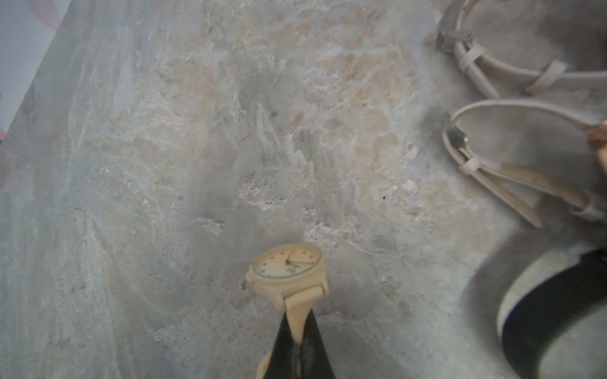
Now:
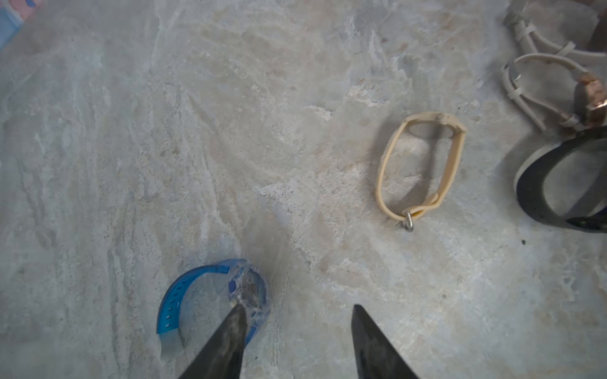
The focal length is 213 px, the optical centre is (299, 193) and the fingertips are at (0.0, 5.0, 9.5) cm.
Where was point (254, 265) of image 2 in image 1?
out of view
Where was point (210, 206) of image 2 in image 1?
[110, 355]
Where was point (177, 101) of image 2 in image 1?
[84, 227]
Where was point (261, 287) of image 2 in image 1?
out of view
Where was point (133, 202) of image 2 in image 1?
[51, 347]
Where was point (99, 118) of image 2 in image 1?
[30, 253]
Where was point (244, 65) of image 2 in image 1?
[136, 177]
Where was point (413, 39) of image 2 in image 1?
[310, 103]
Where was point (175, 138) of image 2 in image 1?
[82, 271]
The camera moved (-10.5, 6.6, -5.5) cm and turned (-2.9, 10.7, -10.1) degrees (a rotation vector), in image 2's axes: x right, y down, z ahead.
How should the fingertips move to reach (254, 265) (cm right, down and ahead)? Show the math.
Same point in image 1: out of view, so can't triangulate
Depth ≈ 17.4 cm
Right of the camera ≈ -3.7 cm
Down from the camera ≈ 5.5 cm
From the fingertips = (right, down, depth) - fingertips = (-3.7, 5.5, 17.4) - (0.0, 5.0, 9.5) = (-3.7, 0.5, 7.9) cm
Between the fingers? no
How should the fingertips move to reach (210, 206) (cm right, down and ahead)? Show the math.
Same point in image 1: (110, 355)
Lens distortion: small
Without the rotation = (110, 355) rotated by (2.9, -10.7, 10.1) degrees = (1, 328)
Parallax in x = 1 - 210 = -209 px
Pixels from centre = 1 - 299 = -298 px
Depth = (focal length · move right - pixels from centre · move ahead) / parallax = (213 · (-10.5) - (-298) · (-5.5)) / (-209) = (-2236.5 - 1639) / (-209) = -3875.5 / (-209) = 18.5 cm
Right of the camera = (x - centre x) · depth / focal length = (210 - 299) · 18.5 / 213 = -7.7 cm
Down from the camera = (y - centre y) · depth / focal length = (206 - 193) · 18.5 / 213 = 1.1 cm
From the fingertips = (right, down, depth) - fingertips = (-7.7, 1.1, 18.5) - (0.0, 5.0, 9.5) = (-7.7, -3.9, 9.0) cm
Between the fingers? no
